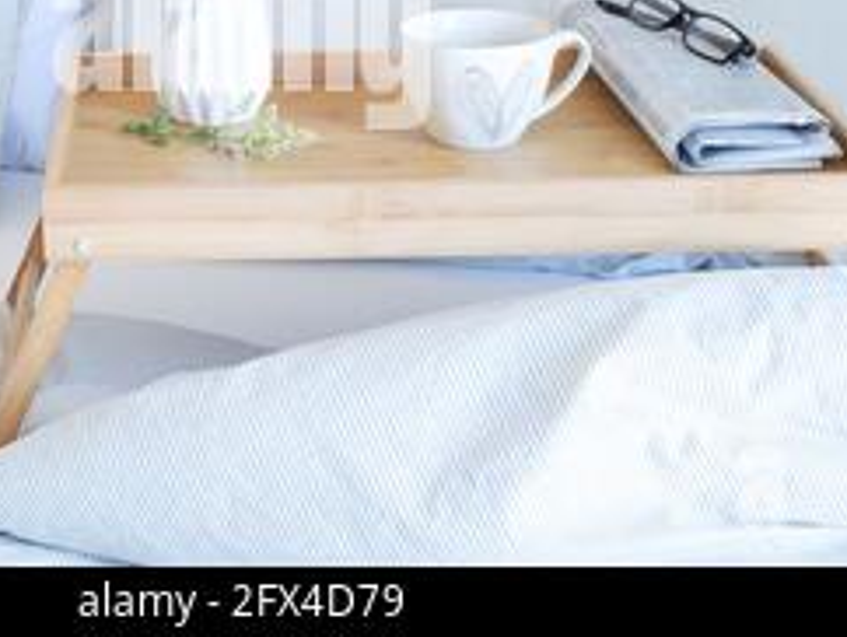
the white ceramic vase depth from viewpoint (cm) = 174
distance between the white coffee mug located at (x=484, y=75) and the folded newspaper located at (x=705, y=103) (cm) = 15
the eyeglasses camera depth (cm) = 185
point (x=355, y=120) z-depth (cm) = 178
spatial distance the white ceramic vase located at (x=215, y=47) to the eyeglasses located at (x=684, y=22) (cm) = 35
d_depth(the white coffee mug located at (x=484, y=75), point (x=341, y=425)) (cm) = 23
the folded newspaper depth (cm) = 169
distance from camera to point (x=491, y=124) (cm) = 171
